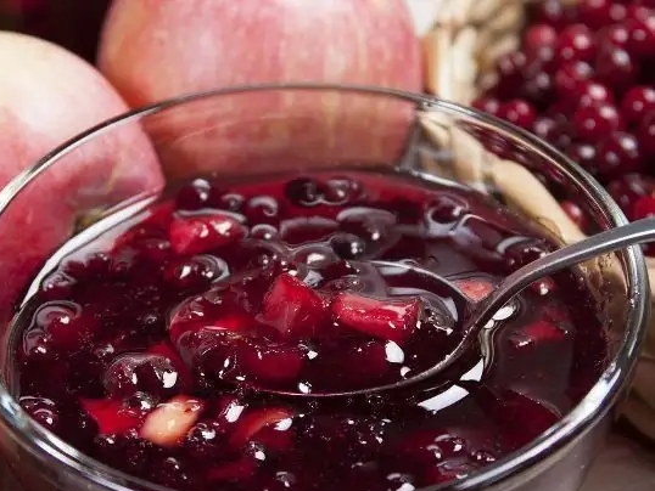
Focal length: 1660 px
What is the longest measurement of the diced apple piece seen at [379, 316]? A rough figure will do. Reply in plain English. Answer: The true length of the diced apple piece seen at [379, 316], not its pixel size, is 2 cm.
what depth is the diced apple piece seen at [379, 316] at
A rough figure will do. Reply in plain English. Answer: From the viewpoint of this photo, the diced apple piece seen at [379, 316] is 36 cm away.
